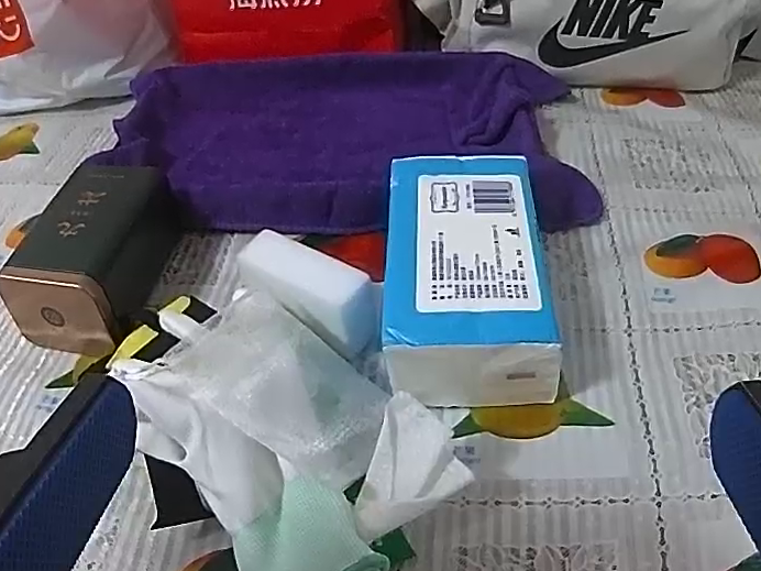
Question: Going to the blue tissue pack after the white sponge block at pixel 315,285, would the gripper head left or right? Return JSON.
Answer: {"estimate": "right"}

Question: With the origin at the blue tissue pack and x increasing to the right in the image, is the white sponge block at pixel 315,285's x coordinate positive or negative? Return JSON.
Answer: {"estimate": "negative"}

